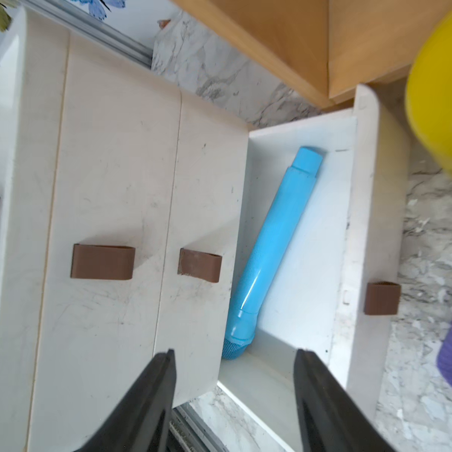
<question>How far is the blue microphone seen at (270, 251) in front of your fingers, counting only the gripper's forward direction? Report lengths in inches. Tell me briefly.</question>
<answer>6.8in or so.</answer>
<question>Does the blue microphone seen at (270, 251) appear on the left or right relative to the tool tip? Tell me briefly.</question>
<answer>Right, no doubt.</answer>
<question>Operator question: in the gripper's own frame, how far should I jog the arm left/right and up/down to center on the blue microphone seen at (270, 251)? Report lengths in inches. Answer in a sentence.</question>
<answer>Shift 1.8in right and 2.3in down.</answer>
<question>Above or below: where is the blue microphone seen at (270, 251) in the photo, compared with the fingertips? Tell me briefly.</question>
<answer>In the photo, the blue microphone seen at (270, 251) is above the fingertips.</answer>
